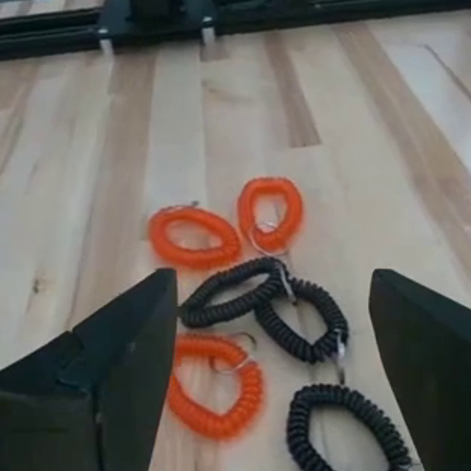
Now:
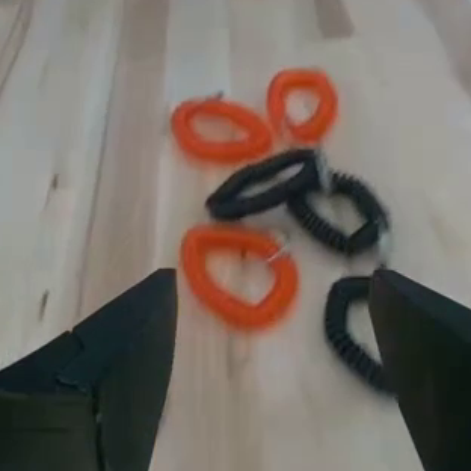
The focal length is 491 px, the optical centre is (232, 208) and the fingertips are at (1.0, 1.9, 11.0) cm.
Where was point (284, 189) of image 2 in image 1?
[252, 296]
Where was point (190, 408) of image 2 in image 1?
out of view
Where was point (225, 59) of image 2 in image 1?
[201, 167]
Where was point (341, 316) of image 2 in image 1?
[304, 426]
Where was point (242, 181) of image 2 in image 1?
[212, 289]
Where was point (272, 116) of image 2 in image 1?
[242, 224]
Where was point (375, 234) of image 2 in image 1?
[335, 343]
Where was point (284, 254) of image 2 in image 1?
[250, 363]
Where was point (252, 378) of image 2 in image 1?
out of view
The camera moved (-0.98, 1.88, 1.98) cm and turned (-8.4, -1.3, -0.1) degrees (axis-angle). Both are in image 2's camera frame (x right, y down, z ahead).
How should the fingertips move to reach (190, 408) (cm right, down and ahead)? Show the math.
In image 1: out of view, so can't triangulate
Estimated depth ≈ 19.2 cm
Right of the camera = (x − centre x) × depth / focal length = (190 − 232) × 19.2 / 491 = -1.6 cm
Down from the camera = (y − centre y) × depth / focal length = (408 − 208) × 19.2 / 491 = 7.8 cm
From the fingertips = (right, down, depth) − fingertips = (-1.6, 7.8, 19.2) − (1.0, 1.9, 11.0) = (-2.6, 5.9, 8.2) cm
If I closed now, would that point be between the fingertips? no
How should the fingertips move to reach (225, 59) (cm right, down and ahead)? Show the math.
In image 1: (201, 167)
Lens distortion: small
Without the rotation = (201, 167) rotated by (8.4, 1.3, 0.1) degrees = (212, 93)
Disparity in y = 93 − 59 = 34 px
Pixels from centre = 93 − 208 = -115 px
Depth = (focal length × move down − pixels from centre × move ahead) / disparity = (491 × 1.88 − (-115) × 1.98) / 34 = (923.08 − (-227.7)) / 34 = 1150.78 / 34 = 33.8 cm
Right of the camera = (x − centre x) × depth / focal length = (225 − 232) × 33.8 / 491 = -0.5 cm
Down from the camera = (y − centre y) × depth / focal length = (59 − 208) × 33.8 / 491 = -10.3 cm
From the fingertips = (right, down, depth) − fingertips = (-0.5, -10.3, 33.8) − (1.0, 1.9, 11.0) = (-1.5, -12.2, 22.8) cm
If I closed now, would that point be between the fingertips? no
